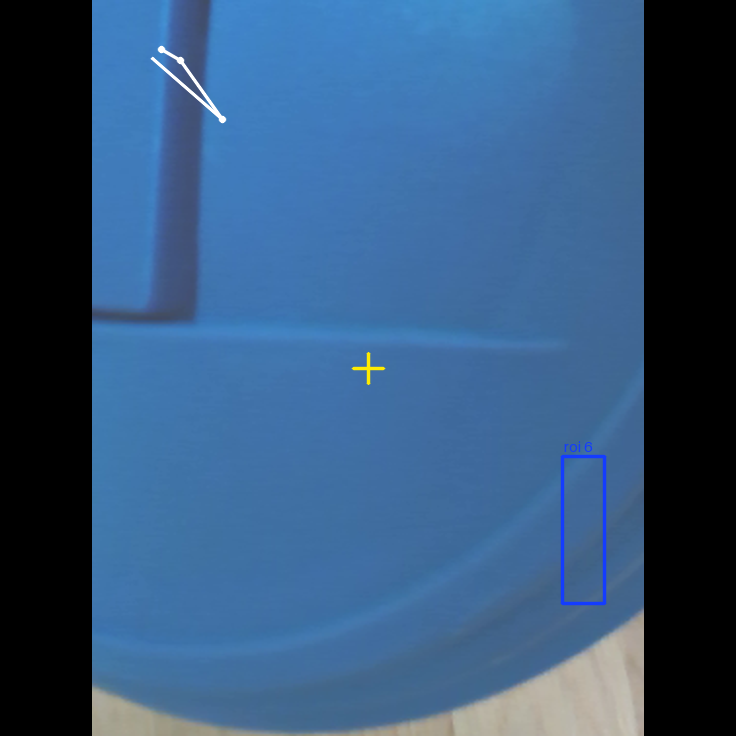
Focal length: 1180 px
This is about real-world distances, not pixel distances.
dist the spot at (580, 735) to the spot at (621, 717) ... 13 mm
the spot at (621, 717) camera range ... 317 mm
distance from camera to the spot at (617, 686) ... 318 mm
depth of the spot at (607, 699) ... 319 mm
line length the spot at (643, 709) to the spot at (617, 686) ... 9 mm
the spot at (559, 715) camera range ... 324 mm
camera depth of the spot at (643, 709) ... 315 mm
